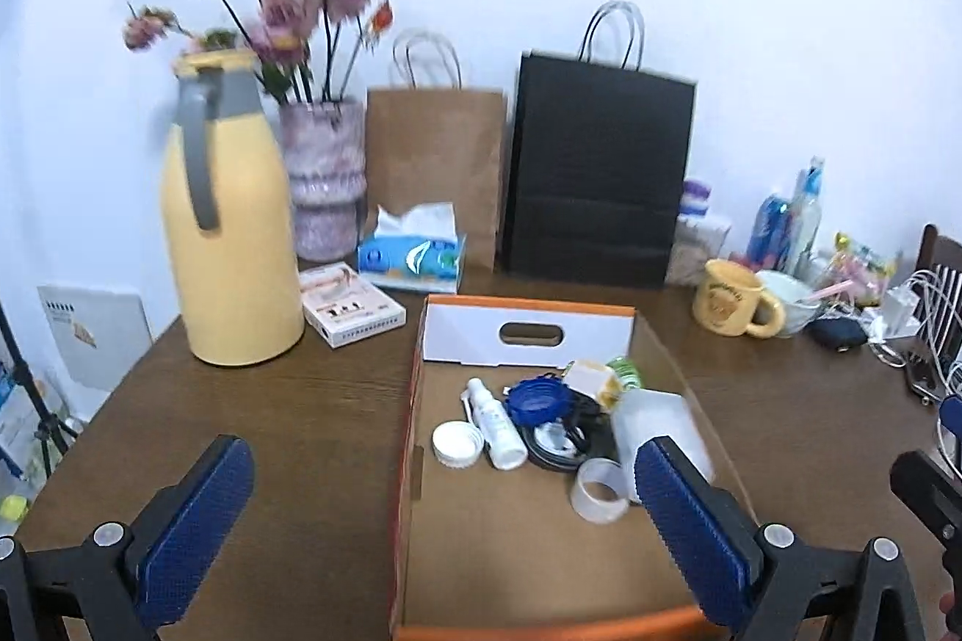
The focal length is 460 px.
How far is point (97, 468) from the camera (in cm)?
29.5
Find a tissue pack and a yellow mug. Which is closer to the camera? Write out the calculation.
Tissue pack: at (407, 262), depth ≈ 57.9 cm
Yellow mug: at (729, 295), depth ≈ 52.1 cm
Depths: 52.1 < 57.9
Closer: yellow mug
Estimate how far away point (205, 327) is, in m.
0.41
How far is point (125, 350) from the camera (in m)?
0.93
